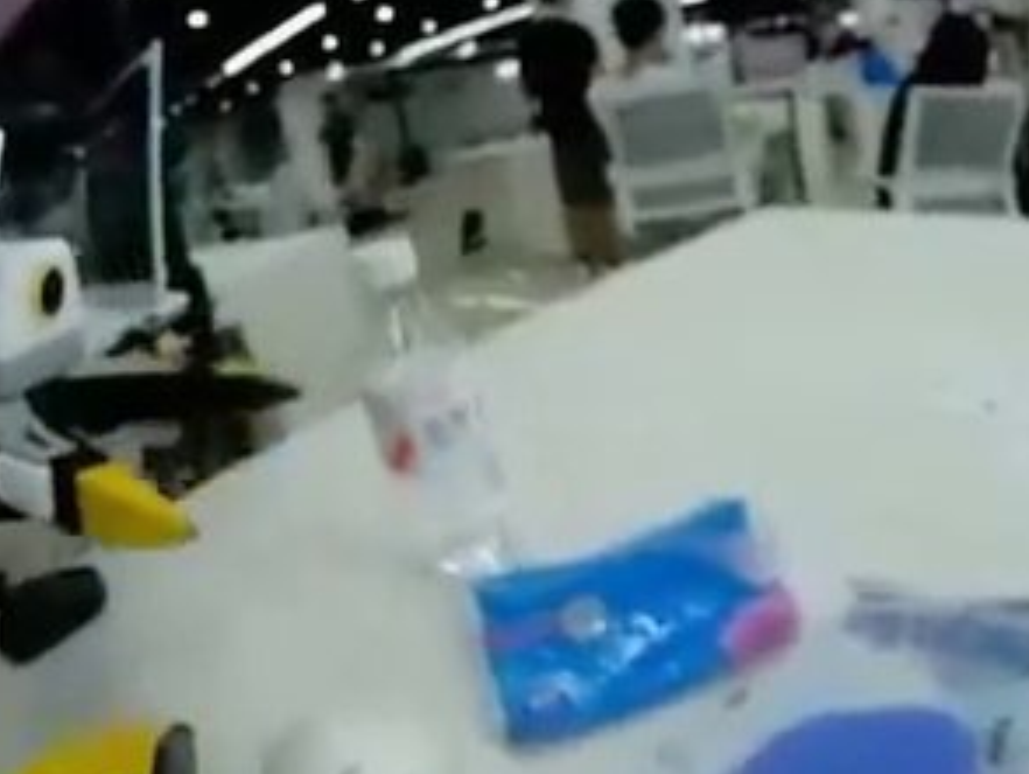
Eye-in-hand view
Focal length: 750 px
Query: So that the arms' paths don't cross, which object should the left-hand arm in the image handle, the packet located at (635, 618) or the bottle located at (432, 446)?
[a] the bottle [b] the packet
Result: [a] the bottle
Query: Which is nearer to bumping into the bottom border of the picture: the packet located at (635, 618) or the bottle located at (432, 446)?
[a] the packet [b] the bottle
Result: [a] the packet
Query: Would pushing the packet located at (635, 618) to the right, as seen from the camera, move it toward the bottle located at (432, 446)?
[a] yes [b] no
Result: [b] no
